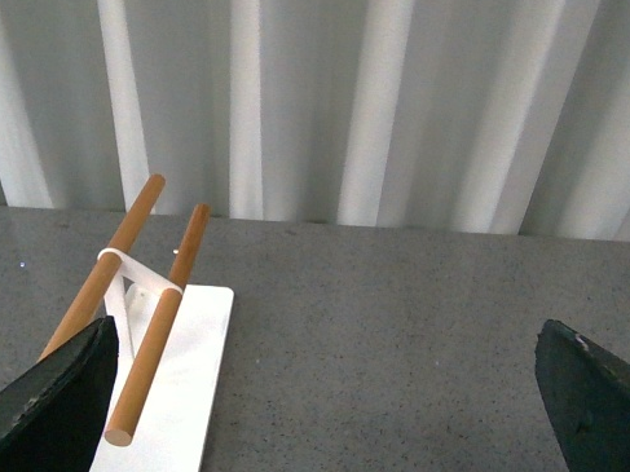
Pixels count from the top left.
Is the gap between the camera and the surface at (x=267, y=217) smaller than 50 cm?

no

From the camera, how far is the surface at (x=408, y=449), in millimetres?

408

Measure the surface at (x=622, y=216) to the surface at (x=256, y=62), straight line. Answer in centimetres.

50.6

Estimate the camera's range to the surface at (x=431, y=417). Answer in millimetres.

437

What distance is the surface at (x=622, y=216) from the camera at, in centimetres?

69.1

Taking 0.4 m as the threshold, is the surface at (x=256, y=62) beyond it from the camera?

yes

